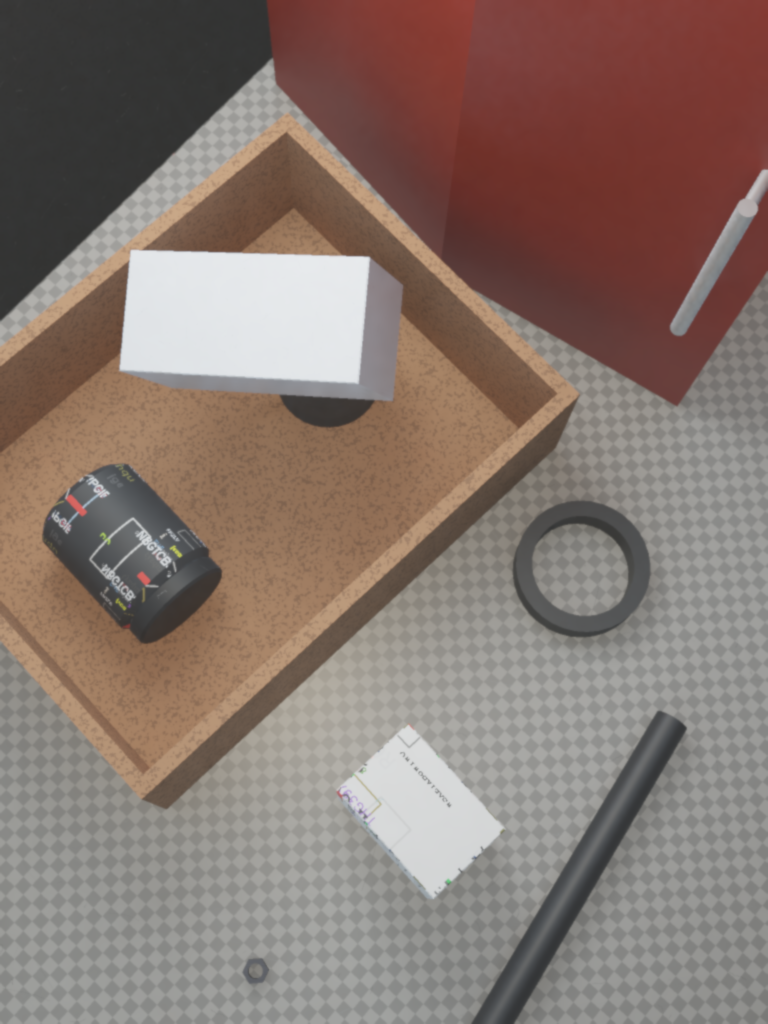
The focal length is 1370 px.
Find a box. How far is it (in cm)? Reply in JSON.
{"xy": [262, 323], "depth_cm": 87.5}
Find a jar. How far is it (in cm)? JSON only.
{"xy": [131, 552], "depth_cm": 94.7}
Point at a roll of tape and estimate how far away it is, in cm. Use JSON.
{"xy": [608, 526], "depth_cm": 102.9}
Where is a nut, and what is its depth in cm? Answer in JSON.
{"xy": [249, 976], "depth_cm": 94.9}
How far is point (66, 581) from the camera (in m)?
1.03
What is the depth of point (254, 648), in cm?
101.5
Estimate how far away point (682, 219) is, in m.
0.84
